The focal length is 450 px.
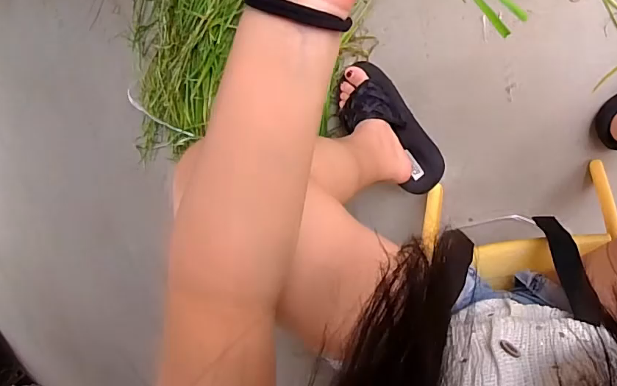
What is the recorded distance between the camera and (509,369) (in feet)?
0.855

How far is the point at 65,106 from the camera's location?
4.043ft

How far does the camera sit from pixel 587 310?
14.07 inches

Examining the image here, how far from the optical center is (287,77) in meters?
0.225

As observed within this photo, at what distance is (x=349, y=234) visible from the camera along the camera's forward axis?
42.1 centimetres

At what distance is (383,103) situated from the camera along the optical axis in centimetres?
70.3

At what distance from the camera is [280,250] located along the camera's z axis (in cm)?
28.4

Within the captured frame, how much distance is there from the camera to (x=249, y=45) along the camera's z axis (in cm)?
21.8
